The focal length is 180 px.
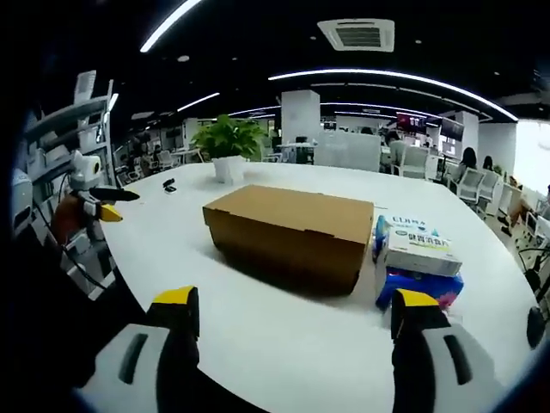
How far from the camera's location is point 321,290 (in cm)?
25.3

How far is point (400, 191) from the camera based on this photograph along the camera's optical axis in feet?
2.28

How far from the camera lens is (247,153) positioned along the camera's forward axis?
809mm

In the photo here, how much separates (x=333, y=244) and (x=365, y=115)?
5987 millimetres

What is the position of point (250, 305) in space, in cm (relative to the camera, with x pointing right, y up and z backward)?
(-5.2, -13.7, -22.8)

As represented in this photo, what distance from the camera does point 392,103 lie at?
4.07m

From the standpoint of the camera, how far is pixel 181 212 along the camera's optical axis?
52.9 cm

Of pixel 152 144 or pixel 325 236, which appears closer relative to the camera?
pixel 325 236

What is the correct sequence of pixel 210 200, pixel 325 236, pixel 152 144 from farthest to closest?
pixel 152 144 > pixel 210 200 > pixel 325 236

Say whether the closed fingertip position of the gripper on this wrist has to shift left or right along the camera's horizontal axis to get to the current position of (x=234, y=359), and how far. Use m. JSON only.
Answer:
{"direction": "left", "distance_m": 0.072}

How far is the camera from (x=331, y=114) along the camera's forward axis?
5087 millimetres

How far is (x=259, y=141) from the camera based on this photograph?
2.747ft

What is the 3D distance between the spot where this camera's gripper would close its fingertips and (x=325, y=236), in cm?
10.3

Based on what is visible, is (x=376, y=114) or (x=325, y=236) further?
(x=376, y=114)

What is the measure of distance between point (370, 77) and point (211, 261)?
4.58 m

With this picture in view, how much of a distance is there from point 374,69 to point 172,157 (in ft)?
17.87

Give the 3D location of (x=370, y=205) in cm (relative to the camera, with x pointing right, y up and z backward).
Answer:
(15.4, 0.8, -30.7)

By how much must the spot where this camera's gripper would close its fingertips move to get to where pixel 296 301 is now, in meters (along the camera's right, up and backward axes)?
(0.003, -0.077, -0.108)

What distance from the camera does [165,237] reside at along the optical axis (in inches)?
15.29

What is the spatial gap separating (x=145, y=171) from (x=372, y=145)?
210.53 inches

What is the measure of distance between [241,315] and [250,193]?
252 mm

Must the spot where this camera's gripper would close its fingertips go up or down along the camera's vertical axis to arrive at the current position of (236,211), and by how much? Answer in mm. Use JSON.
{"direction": "up", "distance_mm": 52}

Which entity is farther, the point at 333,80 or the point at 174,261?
the point at 333,80

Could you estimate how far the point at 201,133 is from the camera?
2.453 ft

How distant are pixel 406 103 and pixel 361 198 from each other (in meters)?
5.53

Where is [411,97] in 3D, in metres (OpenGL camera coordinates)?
(3.476, 3.122, -3.441)

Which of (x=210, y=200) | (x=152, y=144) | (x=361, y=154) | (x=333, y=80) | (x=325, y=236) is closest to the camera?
(x=325, y=236)
